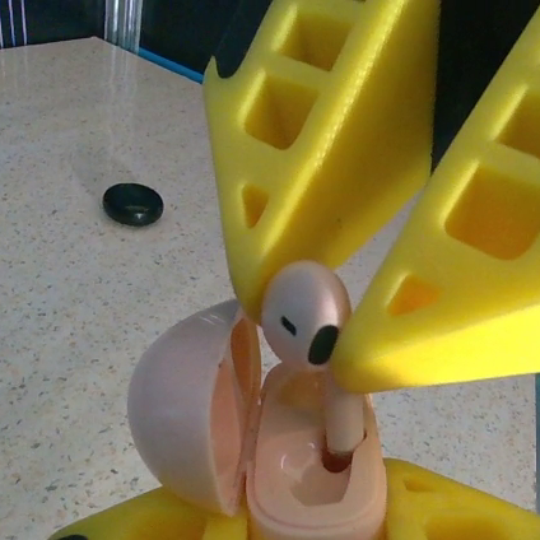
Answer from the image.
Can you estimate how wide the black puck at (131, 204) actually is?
The true width of the black puck at (131, 204) is 0.047 meters.
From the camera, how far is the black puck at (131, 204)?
The distance from the camera to the black puck at (131, 204) is 0.410 meters.
